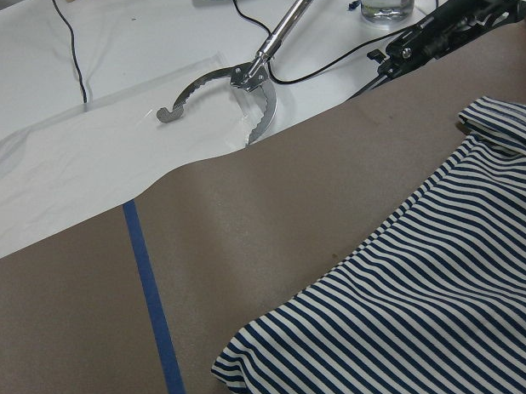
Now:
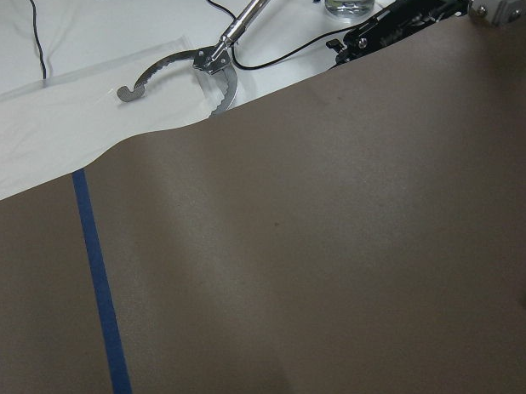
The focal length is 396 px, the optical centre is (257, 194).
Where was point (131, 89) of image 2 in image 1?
[170, 110]
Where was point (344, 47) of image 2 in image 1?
[386, 57]
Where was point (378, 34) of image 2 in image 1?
[422, 42]
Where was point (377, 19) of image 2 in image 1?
[421, 27]
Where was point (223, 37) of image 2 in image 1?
[259, 53]
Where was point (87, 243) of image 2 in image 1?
[142, 278]
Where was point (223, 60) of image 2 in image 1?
[260, 77]
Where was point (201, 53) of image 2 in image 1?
[238, 70]
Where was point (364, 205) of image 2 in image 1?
[427, 233]
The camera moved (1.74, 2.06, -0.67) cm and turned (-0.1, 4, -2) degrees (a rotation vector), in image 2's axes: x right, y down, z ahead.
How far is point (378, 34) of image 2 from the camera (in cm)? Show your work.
Match in image 1: (422, 42)
Lens distortion: small
With the camera's turn undone = (422, 42) rotated by (0.1, -4, 2) degrees = (396, 50)
Shift in x = 396 - 378 = 18 px
Pixels from centre = 396 - 257 = 139 px
Depth = (focal length · move right - pixels from centre · move ahead) / shift = (396 · 1.74 - 139 · (-0.67)) / 18 = (689.04 - (-93.13)) / 18 = 782.17 / 18 = 43.5 cm
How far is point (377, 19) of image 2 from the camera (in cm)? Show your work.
Match in image 1: (421, 27)
Lens distortion: small
With the camera's turn undone = (421, 27) rotated by (0.1, -4, 2) degrees = (395, 36)
Shift in x = 395 - 377 = 18 px
Pixels from centre = 395 - 257 = 138 px
Depth = (focal length · move right - pixels from centre · move ahead) / shift = (396 · 1.74 - 138 · (-0.67)) / 18 = (689.04 - (-92.46)) / 18 = 781.5 / 18 = 43.4 cm
